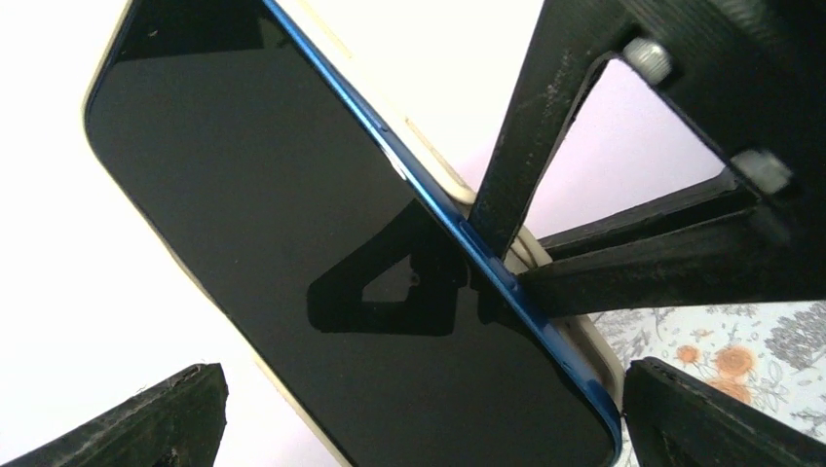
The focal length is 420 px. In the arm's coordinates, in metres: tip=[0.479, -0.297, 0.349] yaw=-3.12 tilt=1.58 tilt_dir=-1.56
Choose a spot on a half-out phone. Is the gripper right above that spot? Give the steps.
Half-out phone: at (319, 235)
Spot straight below the gripper: (422, 384)
Gap right in the picture ≈ -0.003 m
Gap up in the picture ≈ 0.013 m
Picture right, in the arm's axes = (cos(yaw), sin(yaw)) = (cos(-3.12), sin(-3.12)) = (-1.000, -0.022)
Picture up, in the arm's axes = (-sin(yaw), cos(yaw)) = (0.022, -1.000)
Move = gap right * picture right + gap up * picture up = -0.003 * (-1.000, -0.022) + 0.013 * (0.022, -1.000) = (0.003, -0.013) m
Goal = tip + move = (0.479, -0.297) + (0.003, -0.013) = (0.482, -0.310) m
Distance to move = sqrt(0.003^2 + (-0.013)^2) = 0.013 m
Lined up (within 0.02 m)? 0.013 < 0.02, so yes
